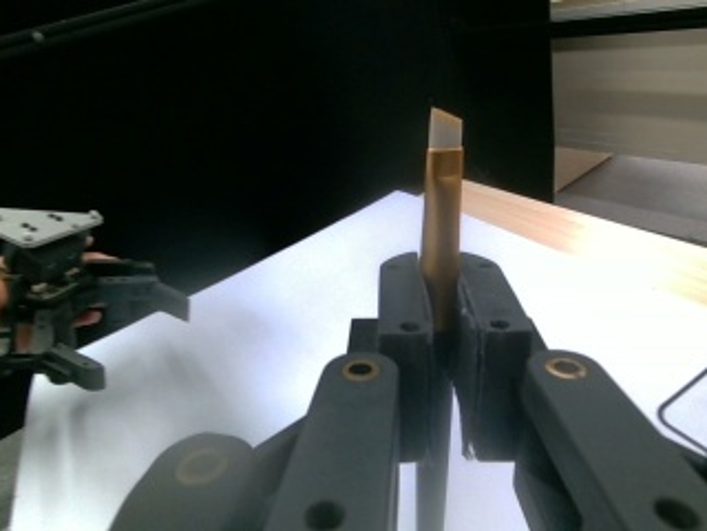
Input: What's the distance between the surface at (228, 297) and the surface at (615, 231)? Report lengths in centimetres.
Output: 43.9 centimetres
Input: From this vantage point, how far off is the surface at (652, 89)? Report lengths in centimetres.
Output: 136.3 centimetres
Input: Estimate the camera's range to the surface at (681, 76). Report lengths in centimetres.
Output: 127.4 centimetres
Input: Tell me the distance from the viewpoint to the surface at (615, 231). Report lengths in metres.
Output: 0.488 metres
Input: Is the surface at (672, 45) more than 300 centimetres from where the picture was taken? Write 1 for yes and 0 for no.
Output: 0
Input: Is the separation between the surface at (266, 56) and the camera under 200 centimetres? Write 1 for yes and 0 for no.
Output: 1
